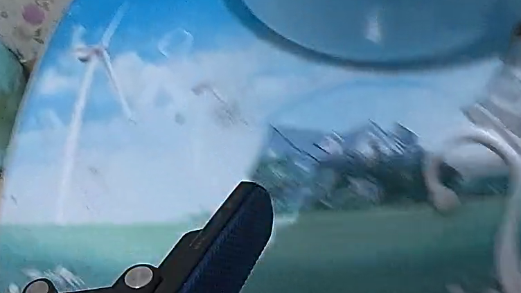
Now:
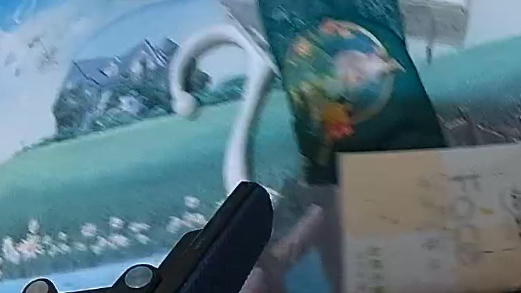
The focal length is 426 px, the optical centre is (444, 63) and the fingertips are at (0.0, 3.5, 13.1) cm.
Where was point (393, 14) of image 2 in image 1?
out of view
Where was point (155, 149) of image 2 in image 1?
[408, 238]
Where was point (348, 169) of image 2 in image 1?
out of view
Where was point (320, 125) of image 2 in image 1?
out of view
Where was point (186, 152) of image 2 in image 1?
[446, 244]
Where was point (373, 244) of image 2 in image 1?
out of view
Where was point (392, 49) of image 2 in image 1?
out of view
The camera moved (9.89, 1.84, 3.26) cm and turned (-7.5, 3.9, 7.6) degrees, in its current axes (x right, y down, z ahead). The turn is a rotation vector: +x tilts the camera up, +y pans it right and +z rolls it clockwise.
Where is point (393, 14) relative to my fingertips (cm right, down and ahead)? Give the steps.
Match in image 1: out of view, so can't triangulate
Depth by eye ≈ 16.0 cm
Right of the camera = (x − centre x) × depth ÷ focal length = (393 − 444) × 16.0 ÷ 426 = -1.9 cm
Down from the camera = (y − centre y) × depth ÷ focal length = (14 − 63) × 16.0 ÷ 426 = -1.8 cm
Offset = (right, down, depth) − fingertips = (-1.9, -1.8, 16.0) − (0.0, 3.5, 13.1) = (-1.9, -5.3, 2.9) cm
Between the fingers? no
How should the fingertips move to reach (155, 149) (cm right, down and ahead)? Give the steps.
Match in image 1: (408, 238)
Lens distortion: too large to triangulate
Depth by eye ≈ 14.2 cm
Right of the camera ≈ -11.8 cm
Down from the camera ≈ 3.5 cm
Offset = (right, down, depth) − fingertips = (-11.8, 3.5, 14.2) − (0.0, 3.5, 13.1) = (-11.8, 0.0, 1.1) cm
Between the fingers? no
